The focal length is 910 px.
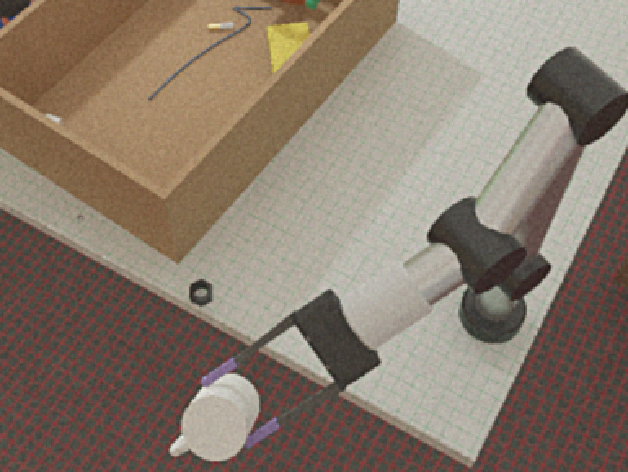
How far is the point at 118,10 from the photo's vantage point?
153.8 cm

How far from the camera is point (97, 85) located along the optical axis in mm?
1493

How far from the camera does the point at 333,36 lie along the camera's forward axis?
138.0 centimetres

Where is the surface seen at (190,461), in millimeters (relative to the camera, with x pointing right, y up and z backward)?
(-247, -446, -1816)

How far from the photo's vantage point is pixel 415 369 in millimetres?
1242

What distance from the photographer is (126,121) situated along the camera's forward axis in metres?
1.454

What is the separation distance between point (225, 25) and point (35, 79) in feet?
1.113

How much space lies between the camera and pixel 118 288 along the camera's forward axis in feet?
6.613

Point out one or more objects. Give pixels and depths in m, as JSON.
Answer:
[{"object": "mug", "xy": [219, 418], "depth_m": 0.919}]

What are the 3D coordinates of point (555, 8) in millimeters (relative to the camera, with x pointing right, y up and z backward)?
(419, 395, -1605)

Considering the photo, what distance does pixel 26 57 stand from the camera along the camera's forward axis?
1.397 metres

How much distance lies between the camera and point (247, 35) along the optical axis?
1559 mm
